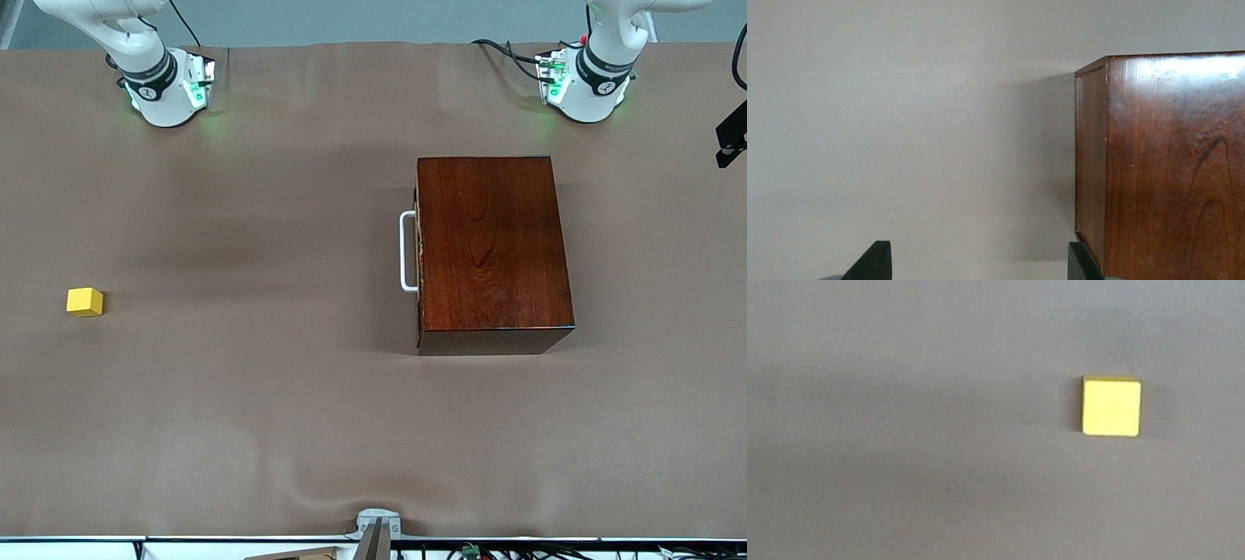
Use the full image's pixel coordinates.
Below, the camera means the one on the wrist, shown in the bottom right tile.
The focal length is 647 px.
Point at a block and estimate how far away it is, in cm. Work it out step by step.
Pixel: (1112, 407)
Edge pixels: (1081, 405), (1141, 408)
Apparent size = √((1141 − 1081)² + (408 − 405)²) = 60 px
True size ≈ 5.4 cm
Distance from the camera = focal length × true size ÷ apparent size = 647 × 5.4 ÷ 60 = 58.2 cm
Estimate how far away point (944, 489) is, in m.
0.634
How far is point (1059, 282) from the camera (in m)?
0.607
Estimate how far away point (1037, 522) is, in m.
0.641
